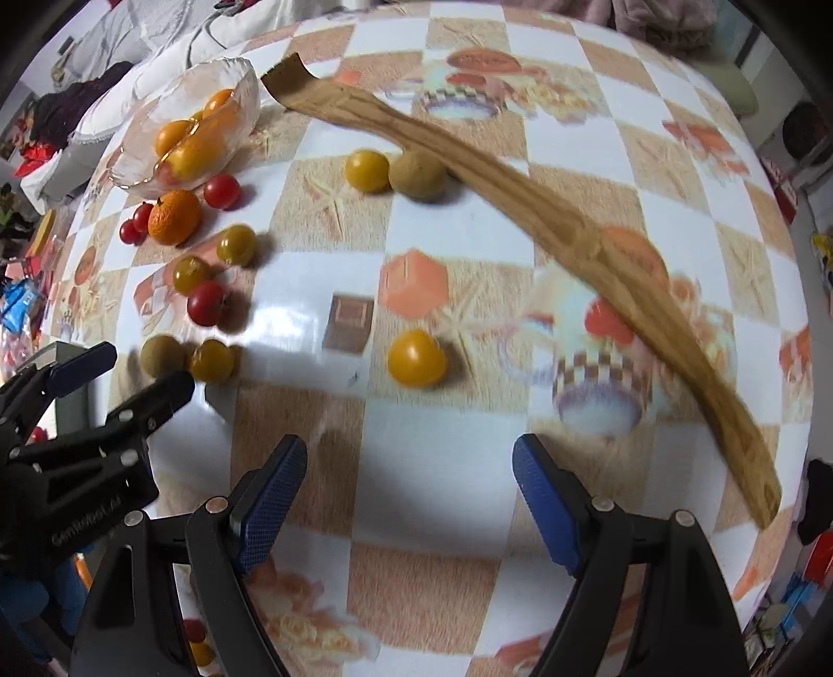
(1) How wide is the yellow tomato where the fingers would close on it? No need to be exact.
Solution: 24 millimetres
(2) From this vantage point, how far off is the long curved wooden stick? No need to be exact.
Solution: 122 millimetres
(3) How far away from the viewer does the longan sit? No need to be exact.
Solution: 123 millimetres
